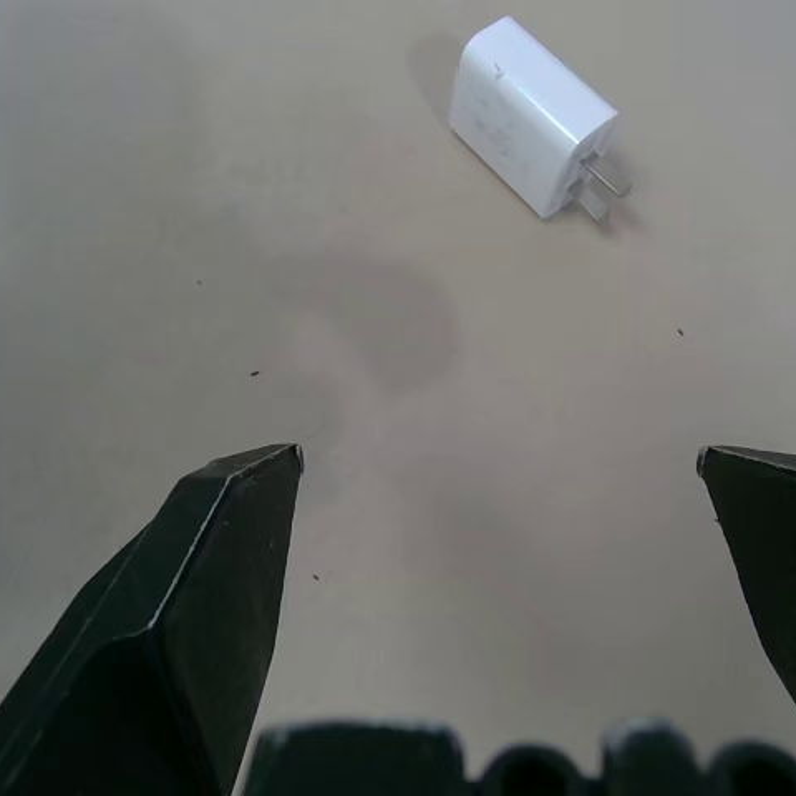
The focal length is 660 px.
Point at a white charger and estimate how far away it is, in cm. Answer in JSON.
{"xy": [531, 111], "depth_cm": 19.1}
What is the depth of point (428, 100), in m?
0.224
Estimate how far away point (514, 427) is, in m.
0.190
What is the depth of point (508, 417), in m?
0.192
